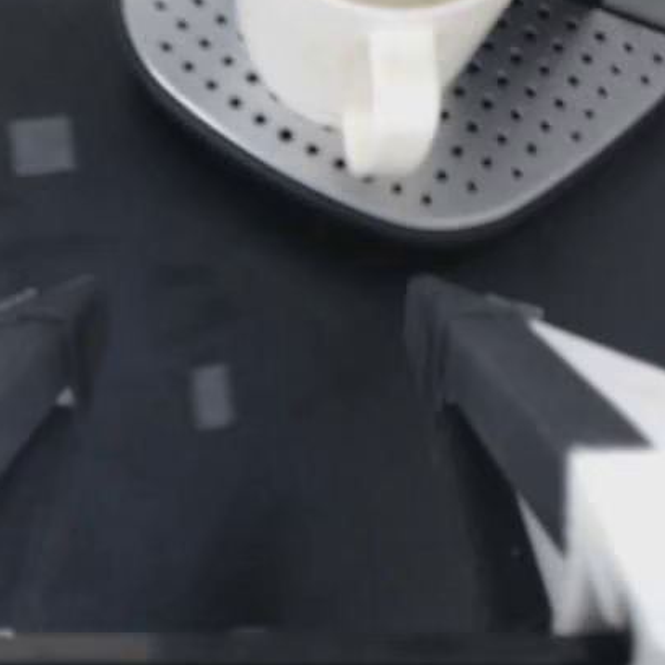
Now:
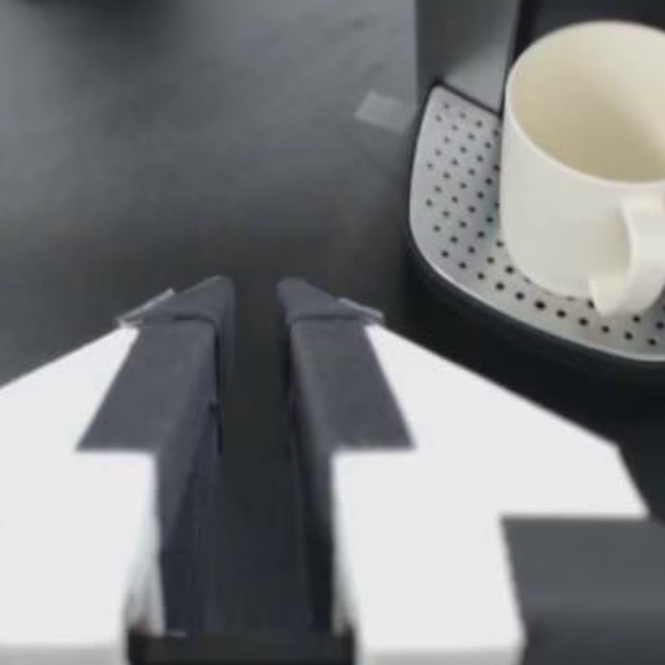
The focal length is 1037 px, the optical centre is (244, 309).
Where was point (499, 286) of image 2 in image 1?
[235, 103]
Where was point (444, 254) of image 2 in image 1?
[165, 47]
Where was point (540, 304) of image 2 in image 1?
[286, 134]
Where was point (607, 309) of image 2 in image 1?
[362, 163]
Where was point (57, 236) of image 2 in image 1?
out of view
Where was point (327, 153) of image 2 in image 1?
out of view
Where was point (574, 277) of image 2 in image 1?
[326, 108]
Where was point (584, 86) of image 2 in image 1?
out of view
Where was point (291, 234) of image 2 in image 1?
out of view
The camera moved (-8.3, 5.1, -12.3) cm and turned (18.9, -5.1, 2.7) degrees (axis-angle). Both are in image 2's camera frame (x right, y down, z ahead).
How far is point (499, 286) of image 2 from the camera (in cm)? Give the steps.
In image 1: (235, 103)
Lens distortion: small
Without the rotation = (235, 103) rotated by (-18.9, 5.1, -2.7) degrees = (326, 447)
Parallax in x = 326 - 499 = -173 px
Pixels from centre = 326 - 244 = 82 px
Depth = (focal length * move right - pixels from centre * move ahead) / parallax = (1037 * (-8.3) - 82 * (-12.3)) / (-173) = (-8607.1 - (-1008.6)) / (-173) = -7598.5 / (-173) = 43.9 cm
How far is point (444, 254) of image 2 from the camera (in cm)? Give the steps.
In image 1: (165, 47)
Lens distortion: small
Without the rotation = (165, 47) rotated by (-18.9, 5.1, -2.7) degrees = (255, 397)
Parallax in x = 255 - 444 = -189 px
Pixels from centre = 255 - 244 = 11 px
Depth = (focal length * move right - pixels from centre * move ahead) / parallax = (1037 * (-8.3) - 11 * (-12.3)) / (-189) = (-8607.1 - (-135.3)) / (-189) = -8471.8 / (-189) = 44.8 cm
